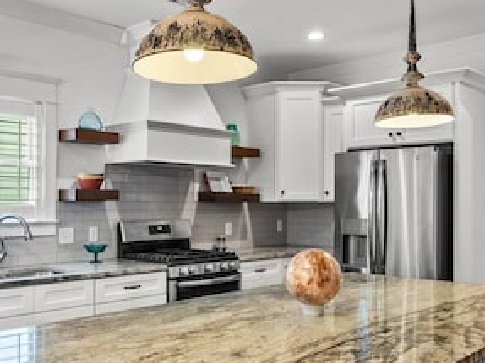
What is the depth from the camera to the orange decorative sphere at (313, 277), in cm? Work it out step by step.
Edge pixels: (313, 248), (313, 314)
True size across the line of sight ≈ 25.8 cm
Size in the image = 314 − 248 = 66 px
Focal length ≈ 570 px
Distance = focal length × true size / size in the image = 570 × 25.8 / 66 = 222.8 cm
